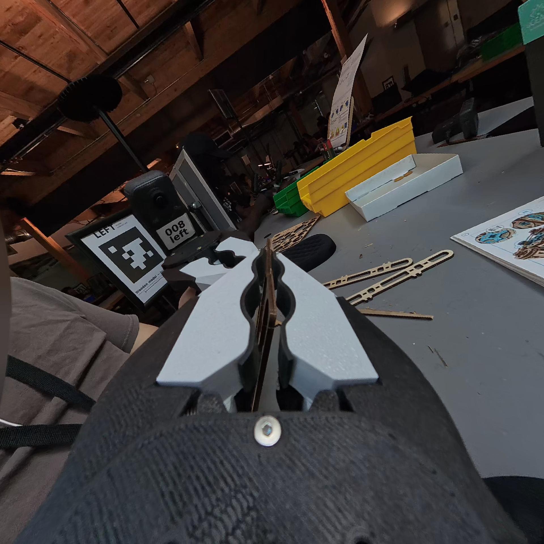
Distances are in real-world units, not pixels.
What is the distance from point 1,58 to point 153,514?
14.776 ft

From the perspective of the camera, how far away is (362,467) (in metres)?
0.04

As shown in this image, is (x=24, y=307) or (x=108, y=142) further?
(x=108, y=142)

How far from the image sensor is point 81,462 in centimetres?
4.9

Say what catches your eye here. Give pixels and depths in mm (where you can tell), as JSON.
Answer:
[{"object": "white tray", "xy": [406, 188], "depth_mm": 409}, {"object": "cut-out wooden sheet", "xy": [294, 232]}]

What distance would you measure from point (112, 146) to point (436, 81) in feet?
17.20

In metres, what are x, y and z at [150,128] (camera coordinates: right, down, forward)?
(-2.381, -2.809, 4.476)

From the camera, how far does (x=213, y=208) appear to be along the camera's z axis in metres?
0.82

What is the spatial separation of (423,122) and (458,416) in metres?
3.16

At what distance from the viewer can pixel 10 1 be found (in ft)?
6.99

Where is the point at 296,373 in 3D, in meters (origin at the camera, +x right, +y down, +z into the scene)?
(0.007, 0.031, 0.071)

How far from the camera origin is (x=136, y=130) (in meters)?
4.44

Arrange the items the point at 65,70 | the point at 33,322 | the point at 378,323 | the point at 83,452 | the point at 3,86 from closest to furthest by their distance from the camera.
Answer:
the point at 83,452 < the point at 378,323 < the point at 33,322 < the point at 3,86 < the point at 65,70

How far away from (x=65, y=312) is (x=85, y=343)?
0.205 ft

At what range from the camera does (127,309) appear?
3034 millimetres

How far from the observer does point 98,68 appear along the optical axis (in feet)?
9.58

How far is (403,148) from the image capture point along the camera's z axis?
0.56 meters

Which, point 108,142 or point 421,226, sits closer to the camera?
point 421,226
